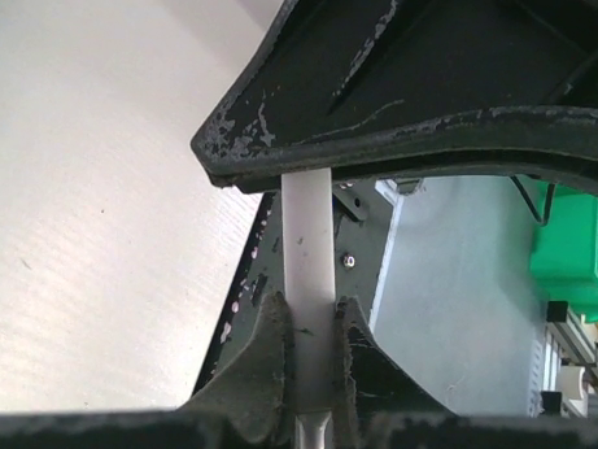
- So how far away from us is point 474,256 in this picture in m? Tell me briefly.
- Close to 0.552 m.
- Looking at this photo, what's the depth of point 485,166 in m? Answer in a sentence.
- Point 485,166 sits about 0.136 m away.
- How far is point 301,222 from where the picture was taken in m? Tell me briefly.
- About 0.134 m from the camera.
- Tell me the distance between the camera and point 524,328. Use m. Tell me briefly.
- Roughly 0.648 m.
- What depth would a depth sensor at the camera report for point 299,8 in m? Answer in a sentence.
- That's 0.129 m.
